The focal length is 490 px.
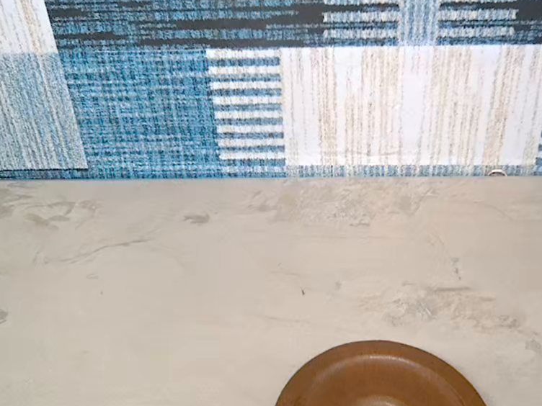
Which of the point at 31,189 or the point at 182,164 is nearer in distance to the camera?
the point at 31,189

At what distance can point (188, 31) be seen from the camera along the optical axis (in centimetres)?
47.0

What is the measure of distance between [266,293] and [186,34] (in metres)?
0.257

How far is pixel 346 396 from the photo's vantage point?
0.246 m

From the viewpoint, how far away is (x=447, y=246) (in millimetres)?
359

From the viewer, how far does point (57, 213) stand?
0.448m

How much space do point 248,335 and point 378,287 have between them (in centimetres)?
9.5

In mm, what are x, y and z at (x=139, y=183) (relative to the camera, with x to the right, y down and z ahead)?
(-122, -16, 484)

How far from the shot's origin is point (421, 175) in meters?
0.498

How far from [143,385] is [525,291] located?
24.9 cm

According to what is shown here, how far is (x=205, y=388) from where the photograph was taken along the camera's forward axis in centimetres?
27.0

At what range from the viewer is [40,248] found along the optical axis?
40.3 centimetres

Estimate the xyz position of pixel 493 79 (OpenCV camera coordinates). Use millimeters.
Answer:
(212, -109, 448)

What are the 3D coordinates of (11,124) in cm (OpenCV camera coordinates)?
(-25.9, -7.2, 53.6)

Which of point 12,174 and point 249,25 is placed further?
point 12,174

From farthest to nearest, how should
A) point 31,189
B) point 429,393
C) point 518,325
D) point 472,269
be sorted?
point 31,189
point 472,269
point 518,325
point 429,393

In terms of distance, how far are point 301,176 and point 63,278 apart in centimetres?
24.8

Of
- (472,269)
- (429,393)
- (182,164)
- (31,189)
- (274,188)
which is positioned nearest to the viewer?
(429,393)

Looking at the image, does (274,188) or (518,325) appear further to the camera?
(274,188)

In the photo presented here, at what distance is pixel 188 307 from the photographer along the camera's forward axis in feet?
1.079

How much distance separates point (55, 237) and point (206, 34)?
0.213m

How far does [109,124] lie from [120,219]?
0.433 feet

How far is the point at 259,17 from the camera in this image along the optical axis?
456 millimetres
